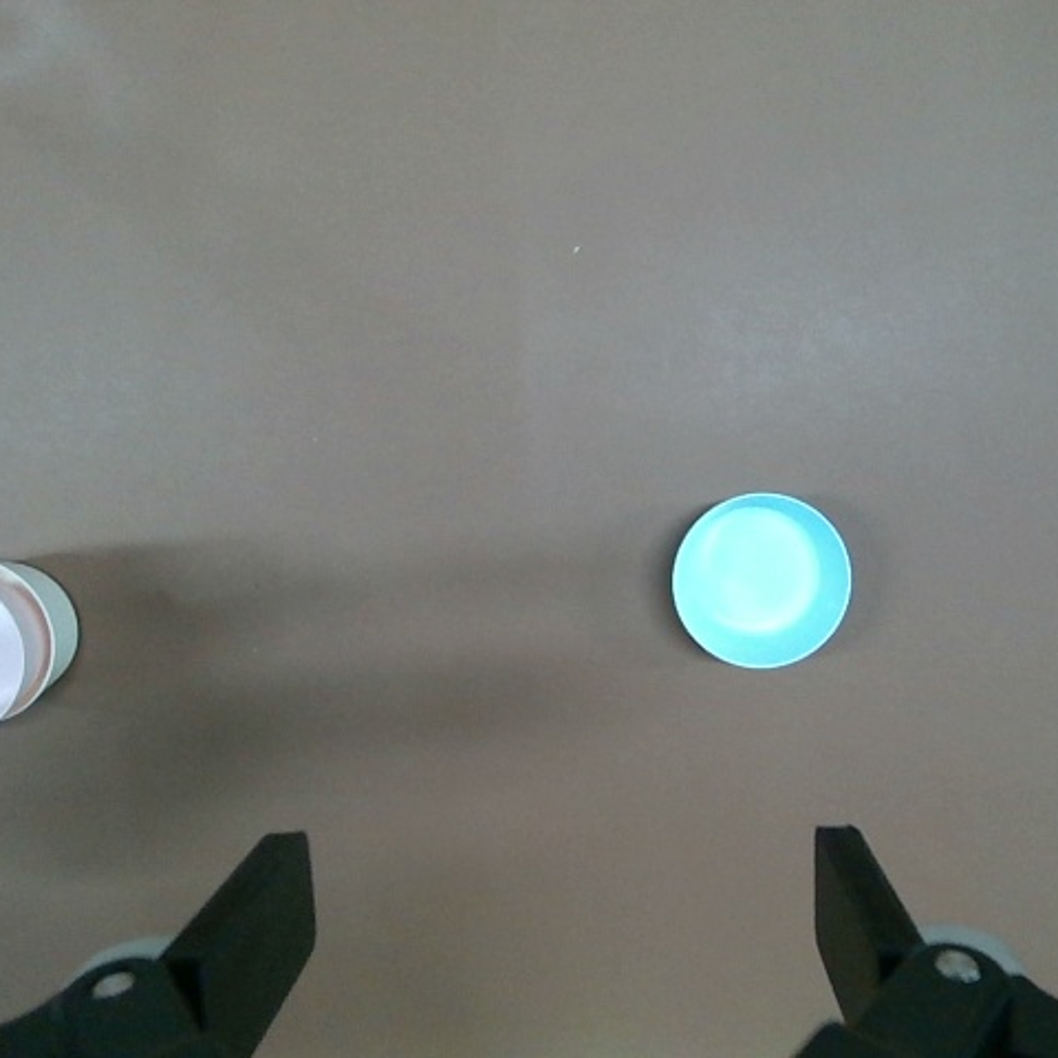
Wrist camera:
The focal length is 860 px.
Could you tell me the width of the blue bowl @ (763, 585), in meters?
The blue bowl @ (763, 585): about 0.123m.
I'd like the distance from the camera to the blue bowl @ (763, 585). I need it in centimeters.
Roughly 61.2cm from the viewpoint.
